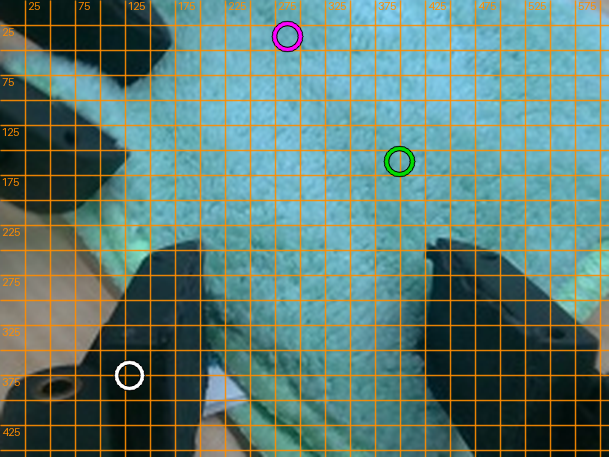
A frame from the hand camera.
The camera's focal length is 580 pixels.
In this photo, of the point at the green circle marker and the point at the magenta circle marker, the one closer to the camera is the point at the green circle marker.
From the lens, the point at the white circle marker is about 0.065 meters away.
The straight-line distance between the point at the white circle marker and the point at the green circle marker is 0.065 meters.
